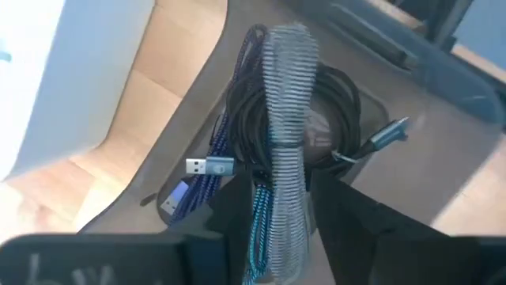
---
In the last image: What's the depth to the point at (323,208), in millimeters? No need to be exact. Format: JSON {"value_mm": 90}
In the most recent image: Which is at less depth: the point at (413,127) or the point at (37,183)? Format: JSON {"value": "point at (413,127)"}
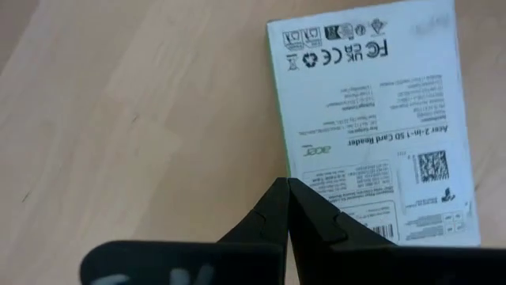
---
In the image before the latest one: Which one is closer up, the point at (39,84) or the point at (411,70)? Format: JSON {"value": "point at (39,84)"}
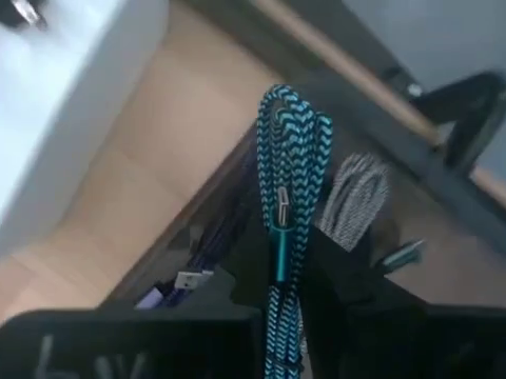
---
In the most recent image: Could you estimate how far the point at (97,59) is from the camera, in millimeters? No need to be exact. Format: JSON {"value_mm": 147}
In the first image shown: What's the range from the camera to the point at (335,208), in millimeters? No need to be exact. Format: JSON {"value_mm": 81}
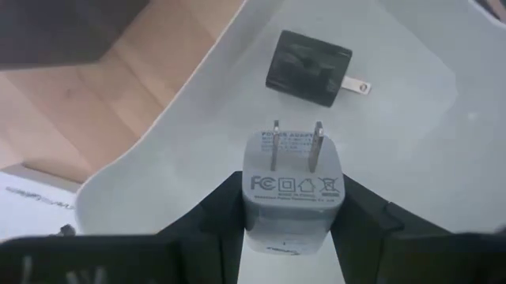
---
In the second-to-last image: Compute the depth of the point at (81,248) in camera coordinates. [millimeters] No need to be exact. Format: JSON {"value_mm": 215}
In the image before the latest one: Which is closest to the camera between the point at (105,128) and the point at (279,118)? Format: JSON {"value": "point at (279,118)"}
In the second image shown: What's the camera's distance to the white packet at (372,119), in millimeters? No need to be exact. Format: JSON {"value_mm": 108}
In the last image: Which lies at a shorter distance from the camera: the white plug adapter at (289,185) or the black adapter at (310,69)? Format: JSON {"value": "white plug adapter"}
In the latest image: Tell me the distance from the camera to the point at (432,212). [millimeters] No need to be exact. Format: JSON {"value_mm": 177}
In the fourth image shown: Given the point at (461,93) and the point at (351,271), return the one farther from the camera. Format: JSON {"value": "point at (461,93)"}
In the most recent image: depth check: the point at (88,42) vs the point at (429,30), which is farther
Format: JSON {"value": "point at (88,42)"}
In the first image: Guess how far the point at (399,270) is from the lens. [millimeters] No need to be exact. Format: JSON {"value_mm": 53}
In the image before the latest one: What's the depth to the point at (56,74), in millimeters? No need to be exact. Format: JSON {"value_mm": 210}
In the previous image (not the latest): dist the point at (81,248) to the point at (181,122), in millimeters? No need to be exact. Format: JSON {"value_mm": 103}
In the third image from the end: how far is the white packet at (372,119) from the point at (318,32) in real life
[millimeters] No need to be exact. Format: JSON {"value_mm": 42}
